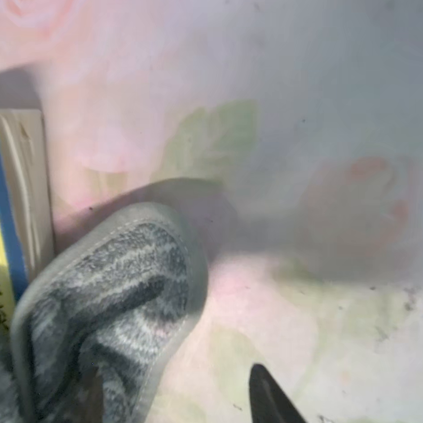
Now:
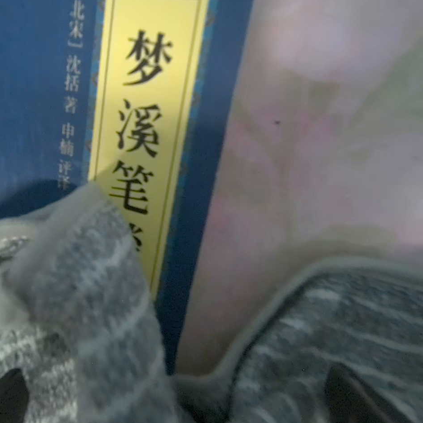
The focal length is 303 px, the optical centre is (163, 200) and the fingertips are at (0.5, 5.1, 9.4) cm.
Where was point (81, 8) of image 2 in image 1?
out of view
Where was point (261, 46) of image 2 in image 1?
[63, 155]
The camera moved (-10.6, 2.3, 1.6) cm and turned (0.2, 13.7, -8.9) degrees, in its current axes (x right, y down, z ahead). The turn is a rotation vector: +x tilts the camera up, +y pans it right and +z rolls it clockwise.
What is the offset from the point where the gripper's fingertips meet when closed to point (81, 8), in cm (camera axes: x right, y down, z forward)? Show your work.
Match in image 1: out of view, so can't triangulate
Depth by eye ~ 9.3 cm
Right of the camera ~ -2.5 cm
Down from the camera ~ -5.5 cm
From the fingertips = (right, down, depth) - fingertips = (-2.5, -5.5, 9.3) - (0.5, 5.1, 9.4) = (-3.0, -10.6, -0.1) cm
Between the fingers? no
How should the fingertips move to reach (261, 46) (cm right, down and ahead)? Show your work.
Match in image 1: (63, 155)
Lens distortion: small
Without the rotation = (63, 155) rotated by (-0.2, -13.7, 8.9) degrees = (-16, 128)
Disparity in x = -16 - 261 = -277 px
Pixels from centre = -16 - 163 = -179 px
Depth = (focal length * move right - pixels from centre * move ahead) / disparity = (303 * (-10.6) - (-179) * 1.6) / (-277) = (-3211.8 - (-286.4)) / (-277) = -2925.4 / (-277) = 10.6 cm
Right of the camera ~ 3.4 cm
Down from the camera ~ -5.0 cm
From the fingertips = (right, down, depth) - fingertips = (3.4, -5.0, 10.6) - (0.5, 5.1, 9.4) = (2.9, -10.1, 1.2) cm
Between the fingers? no
